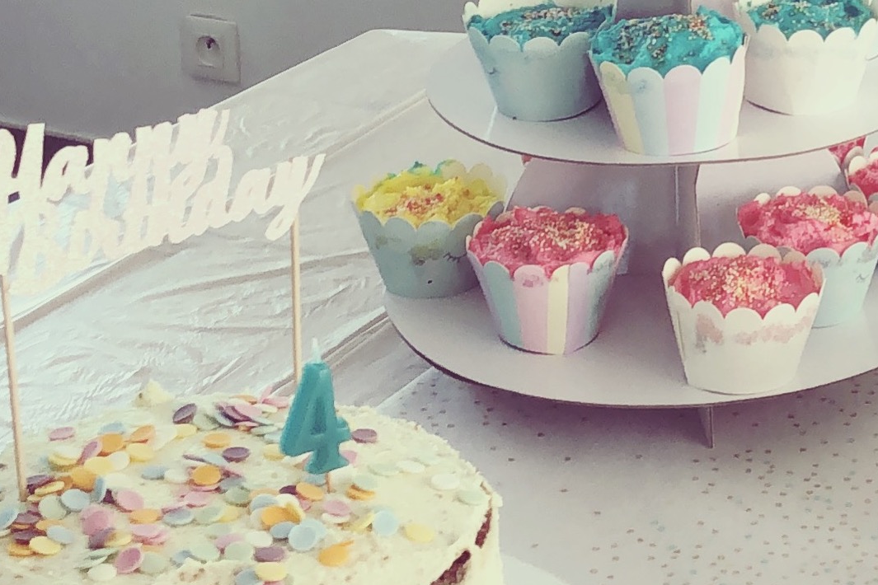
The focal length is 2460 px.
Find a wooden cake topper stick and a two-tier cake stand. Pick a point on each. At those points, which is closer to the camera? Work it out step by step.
Wooden cake topper stick: at (12, 386), depth ≈ 81.3 cm
Two-tier cake stand: at (668, 234), depth ≈ 113.8 cm
Depths: 81.3 < 113.8
Closer: wooden cake topper stick
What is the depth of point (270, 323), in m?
1.179
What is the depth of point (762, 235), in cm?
109.0
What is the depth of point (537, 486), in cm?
106.4
